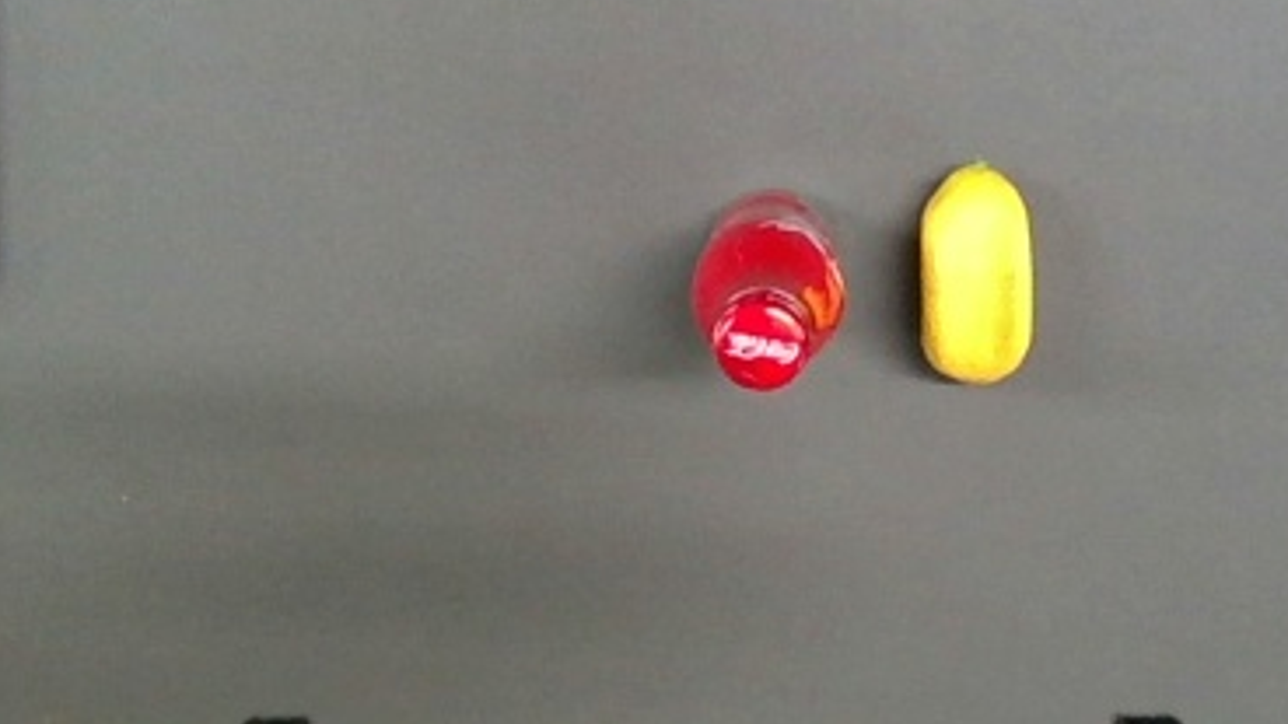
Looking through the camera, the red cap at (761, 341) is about 39 centimetres away.
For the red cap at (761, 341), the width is 3 centimetres.
